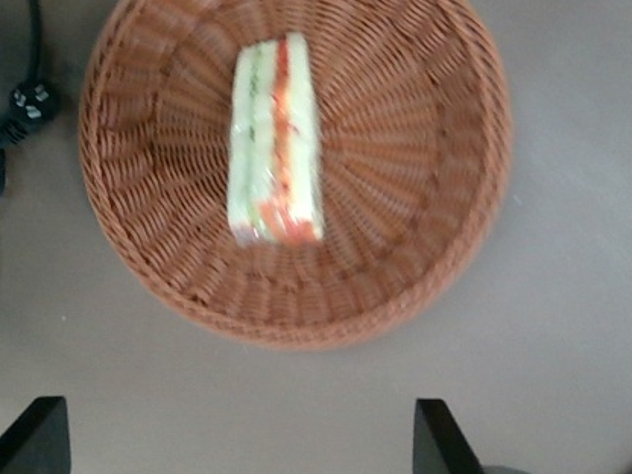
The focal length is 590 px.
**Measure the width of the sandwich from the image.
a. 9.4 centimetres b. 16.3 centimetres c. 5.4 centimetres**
c

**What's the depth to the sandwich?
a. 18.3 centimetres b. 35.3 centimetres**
b

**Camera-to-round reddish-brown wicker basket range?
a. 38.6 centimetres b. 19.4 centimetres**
a

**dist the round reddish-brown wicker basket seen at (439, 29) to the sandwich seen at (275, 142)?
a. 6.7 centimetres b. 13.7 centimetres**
b

